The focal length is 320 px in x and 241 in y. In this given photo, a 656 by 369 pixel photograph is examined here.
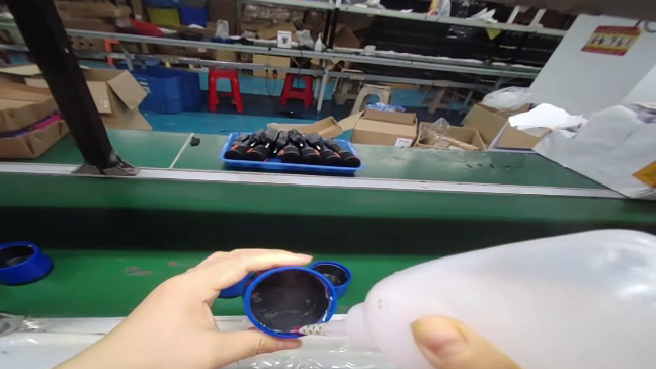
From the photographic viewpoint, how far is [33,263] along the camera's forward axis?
34.4cm

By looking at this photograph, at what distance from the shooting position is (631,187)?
89.0cm

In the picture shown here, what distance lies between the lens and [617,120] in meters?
0.943

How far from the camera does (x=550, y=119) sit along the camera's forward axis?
117.6cm

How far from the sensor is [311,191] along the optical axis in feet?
2.219

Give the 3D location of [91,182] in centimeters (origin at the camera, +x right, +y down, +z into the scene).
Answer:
(-47.5, -0.7, 62.1)

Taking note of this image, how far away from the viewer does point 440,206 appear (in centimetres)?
78.3

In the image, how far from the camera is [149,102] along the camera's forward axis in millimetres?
3257

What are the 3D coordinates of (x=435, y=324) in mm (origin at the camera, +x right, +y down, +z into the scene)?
(35, 60, 96)

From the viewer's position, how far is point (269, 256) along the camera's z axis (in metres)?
0.190

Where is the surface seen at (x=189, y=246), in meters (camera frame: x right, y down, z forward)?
(-0.354, 0.205, 0.762)

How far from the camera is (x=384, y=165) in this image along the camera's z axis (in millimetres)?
874
